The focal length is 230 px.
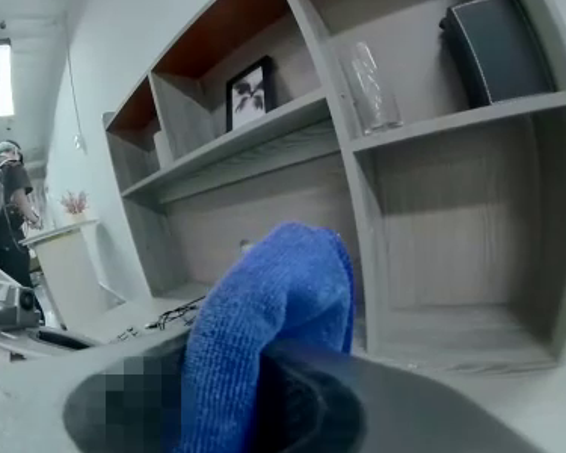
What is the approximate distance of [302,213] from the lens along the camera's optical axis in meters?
0.452

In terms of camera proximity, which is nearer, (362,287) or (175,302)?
(362,287)

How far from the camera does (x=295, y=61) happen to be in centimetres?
35.6

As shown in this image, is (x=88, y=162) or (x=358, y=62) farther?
(x=88, y=162)

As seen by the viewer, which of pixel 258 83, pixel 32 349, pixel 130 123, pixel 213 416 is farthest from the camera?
pixel 130 123

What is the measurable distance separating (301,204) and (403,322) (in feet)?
0.889

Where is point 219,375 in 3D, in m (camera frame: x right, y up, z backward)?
(-0.019, -0.050, -0.067)

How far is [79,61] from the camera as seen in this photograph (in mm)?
906

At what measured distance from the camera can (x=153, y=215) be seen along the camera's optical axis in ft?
2.117

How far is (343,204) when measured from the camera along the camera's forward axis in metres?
0.406

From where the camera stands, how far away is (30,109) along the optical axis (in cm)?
155.3

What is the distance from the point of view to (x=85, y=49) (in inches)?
32.52

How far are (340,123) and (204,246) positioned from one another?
1.700 ft

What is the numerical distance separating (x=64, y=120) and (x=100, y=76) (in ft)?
3.980

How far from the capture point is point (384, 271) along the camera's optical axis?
1.162 ft

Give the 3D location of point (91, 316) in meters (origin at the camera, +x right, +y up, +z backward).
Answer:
(-1.104, -0.569, -1.000)

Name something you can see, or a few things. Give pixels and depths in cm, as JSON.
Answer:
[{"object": "cloth", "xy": [266, 298], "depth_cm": 8.3}]

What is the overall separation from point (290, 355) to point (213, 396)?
31 millimetres
